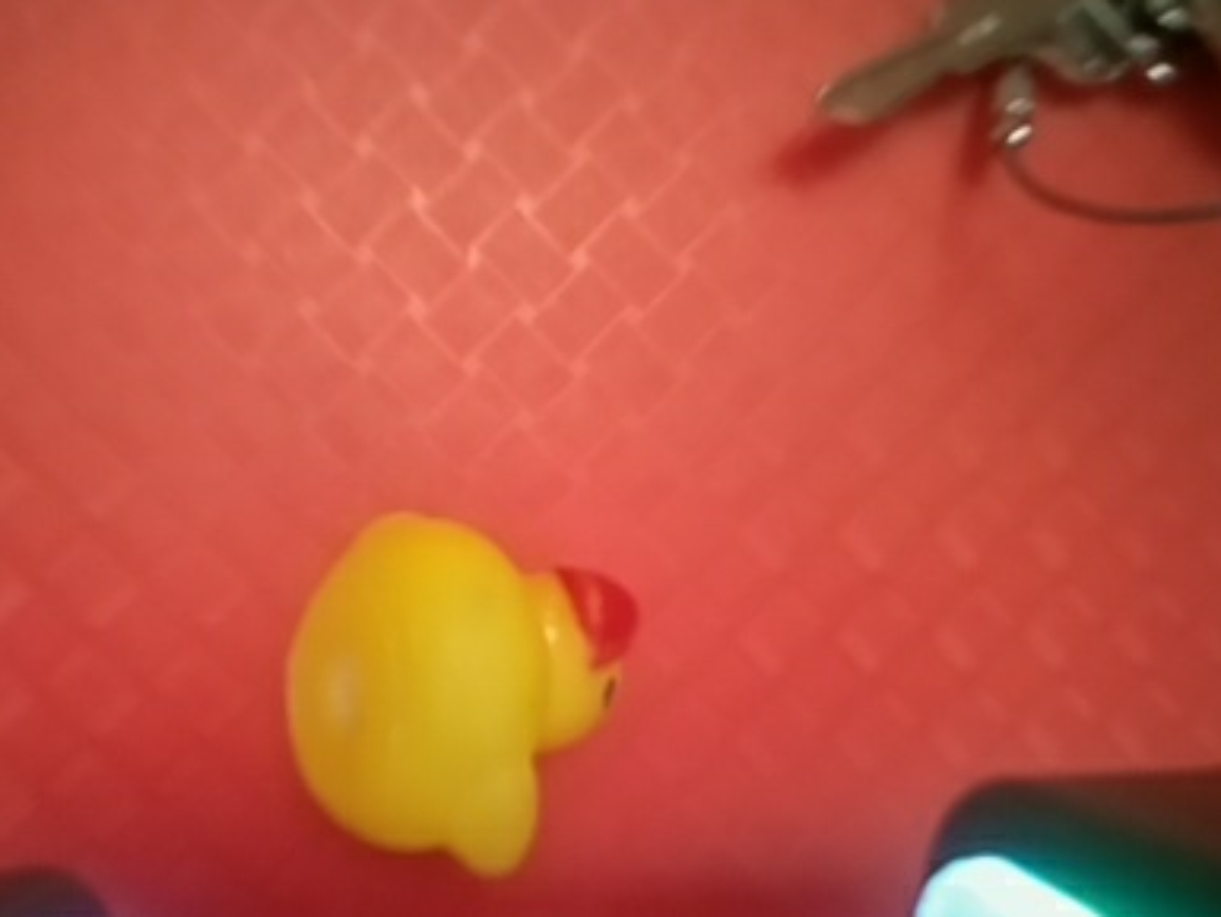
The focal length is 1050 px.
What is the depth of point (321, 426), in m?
0.11
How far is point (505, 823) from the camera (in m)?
0.09
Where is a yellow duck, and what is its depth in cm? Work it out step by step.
Position in the image: (426, 721)
Edge pixels: (384, 849), (499, 546)
Apparent size = sqrt((499 - 384)^2 + (849 - 546)^2) = 324 px
Actual size: about 3.0 cm
Depth = focal length * actual size / apparent size = 1050 * 3.0 / 324 = 9.7 cm
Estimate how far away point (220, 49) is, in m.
0.11
